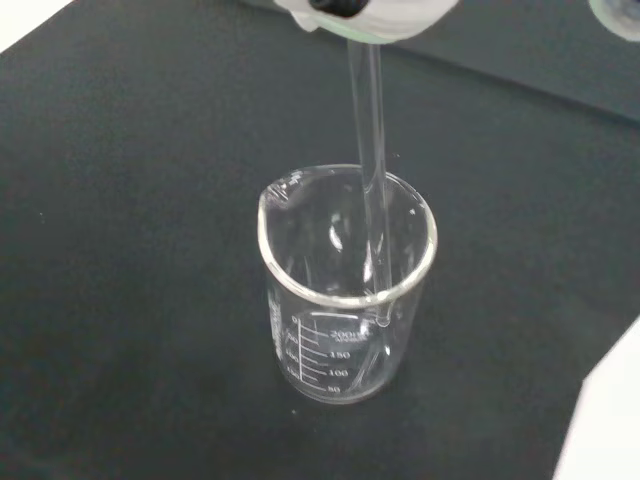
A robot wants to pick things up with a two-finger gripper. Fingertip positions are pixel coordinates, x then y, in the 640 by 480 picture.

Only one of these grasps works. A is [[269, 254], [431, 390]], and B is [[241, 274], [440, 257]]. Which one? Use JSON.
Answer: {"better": "B", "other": "finger_hits_object"}

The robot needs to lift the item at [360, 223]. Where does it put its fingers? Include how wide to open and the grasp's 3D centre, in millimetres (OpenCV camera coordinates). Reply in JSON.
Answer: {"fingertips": [[235, 260], [450, 279]], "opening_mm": 90, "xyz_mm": [8, 12, 255]}

